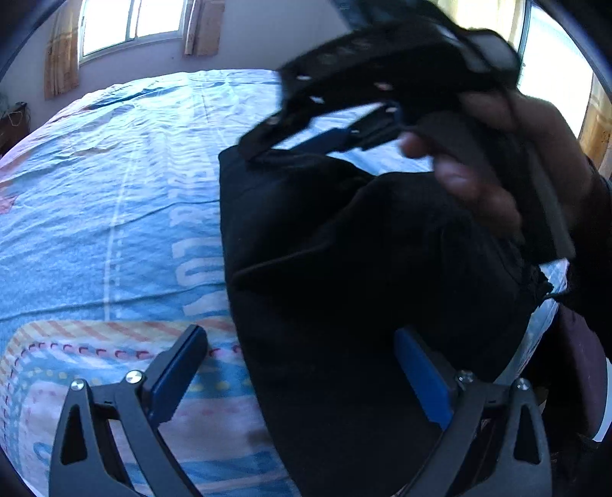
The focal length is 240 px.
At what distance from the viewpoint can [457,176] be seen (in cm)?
8.6

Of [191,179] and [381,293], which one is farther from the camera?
[191,179]

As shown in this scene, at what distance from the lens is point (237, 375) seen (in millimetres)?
104

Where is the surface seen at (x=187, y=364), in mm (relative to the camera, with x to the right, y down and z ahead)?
(-48, 44, 85)

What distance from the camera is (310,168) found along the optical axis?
0.135 metres

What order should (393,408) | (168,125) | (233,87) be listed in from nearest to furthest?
1. (393,408)
2. (168,125)
3. (233,87)

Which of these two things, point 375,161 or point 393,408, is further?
point 375,161

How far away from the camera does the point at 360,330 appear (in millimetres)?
119

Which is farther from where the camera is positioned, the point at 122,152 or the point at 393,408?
the point at 122,152

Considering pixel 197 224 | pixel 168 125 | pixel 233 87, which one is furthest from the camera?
pixel 233 87

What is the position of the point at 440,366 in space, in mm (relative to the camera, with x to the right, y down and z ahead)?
(57, 42, 74)

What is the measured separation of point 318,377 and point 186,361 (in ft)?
0.198

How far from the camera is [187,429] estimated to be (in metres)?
0.080

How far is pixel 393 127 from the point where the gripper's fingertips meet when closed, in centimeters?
15.3

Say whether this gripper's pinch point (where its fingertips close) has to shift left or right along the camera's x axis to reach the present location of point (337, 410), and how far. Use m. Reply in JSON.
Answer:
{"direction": "right", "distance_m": 0.018}

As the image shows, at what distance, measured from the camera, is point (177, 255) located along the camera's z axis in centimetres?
13.6

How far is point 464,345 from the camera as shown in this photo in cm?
11.3

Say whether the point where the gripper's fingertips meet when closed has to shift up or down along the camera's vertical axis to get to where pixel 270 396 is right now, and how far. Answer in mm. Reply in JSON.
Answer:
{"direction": "down", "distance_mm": 27}

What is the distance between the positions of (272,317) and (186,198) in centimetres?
12.7

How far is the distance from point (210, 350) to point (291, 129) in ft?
0.416

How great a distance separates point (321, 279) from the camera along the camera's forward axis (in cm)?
12.0

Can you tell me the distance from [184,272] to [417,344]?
13.4 centimetres

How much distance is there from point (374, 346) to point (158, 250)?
0.145 metres

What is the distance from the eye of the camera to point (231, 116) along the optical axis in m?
0.328

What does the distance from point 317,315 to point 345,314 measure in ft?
0.053

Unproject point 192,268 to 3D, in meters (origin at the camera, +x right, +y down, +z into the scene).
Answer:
(-0.065, 0.004, 0.133)

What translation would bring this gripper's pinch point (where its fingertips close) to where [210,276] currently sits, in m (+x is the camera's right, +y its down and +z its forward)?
(-0.052, -0.026, 0.002)
